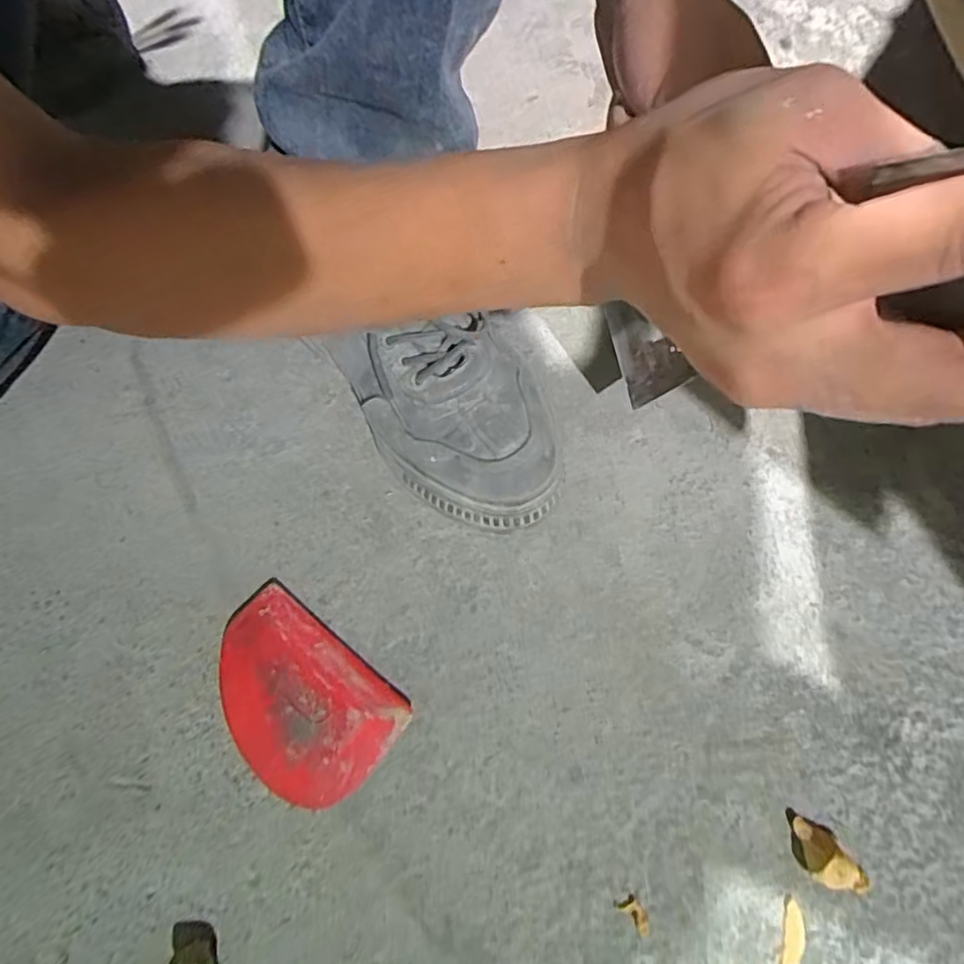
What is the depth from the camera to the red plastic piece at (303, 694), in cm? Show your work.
Edges: (224, 629), (377, 766)
True span across the line of sight ≈ 11.1 cm
Span in the image = sqrt((377 - 224)^2 + (766 - 629)^2) = 205 px
Focal length ≈ 580 px
Distance = focal length * true span / span in the image = 580 * 11.1 / 205 = 31.4 cm
